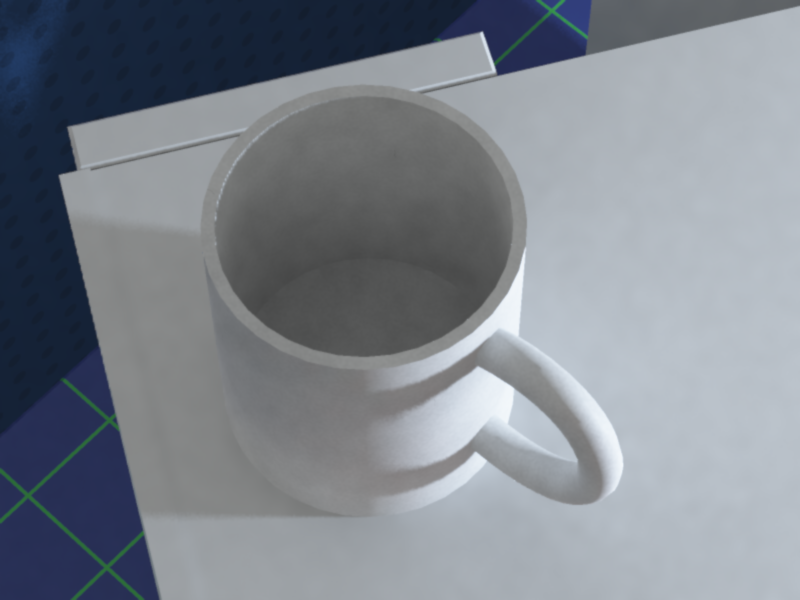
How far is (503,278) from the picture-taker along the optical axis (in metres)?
0.554

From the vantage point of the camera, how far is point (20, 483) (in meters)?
1.046

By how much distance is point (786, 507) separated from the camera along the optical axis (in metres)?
0.616

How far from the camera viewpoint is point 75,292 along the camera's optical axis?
4.574ft

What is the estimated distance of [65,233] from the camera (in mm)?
1340

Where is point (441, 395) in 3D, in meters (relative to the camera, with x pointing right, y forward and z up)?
(0.009, 0.566, -0.021)

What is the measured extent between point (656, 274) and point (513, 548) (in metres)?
0.082

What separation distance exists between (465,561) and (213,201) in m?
0.111

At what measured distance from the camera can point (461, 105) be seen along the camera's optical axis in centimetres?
66.9

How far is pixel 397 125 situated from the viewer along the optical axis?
0.585 meters

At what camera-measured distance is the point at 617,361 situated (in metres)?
0.634

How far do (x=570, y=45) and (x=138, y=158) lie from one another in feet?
1.663

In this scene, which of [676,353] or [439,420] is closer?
[439,420]

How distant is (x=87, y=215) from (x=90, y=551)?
1.315 ft

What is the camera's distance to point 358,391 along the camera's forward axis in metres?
0.554

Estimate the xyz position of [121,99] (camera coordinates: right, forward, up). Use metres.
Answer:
(-0.140, 1.293, 0.101)

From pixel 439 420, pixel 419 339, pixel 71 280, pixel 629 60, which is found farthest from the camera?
pixel 71 280

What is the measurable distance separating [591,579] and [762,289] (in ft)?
0.294

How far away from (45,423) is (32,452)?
0.014 metres

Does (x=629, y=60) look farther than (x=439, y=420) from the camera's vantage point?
Yes

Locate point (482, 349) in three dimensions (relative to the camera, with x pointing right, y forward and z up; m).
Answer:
(0.018, 0.559, -0.011)

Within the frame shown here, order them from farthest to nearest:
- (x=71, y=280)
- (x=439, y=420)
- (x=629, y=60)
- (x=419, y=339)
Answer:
(x=71, y=280), (x=629, y=60), (x=419, y=339), (x=439, y=420)
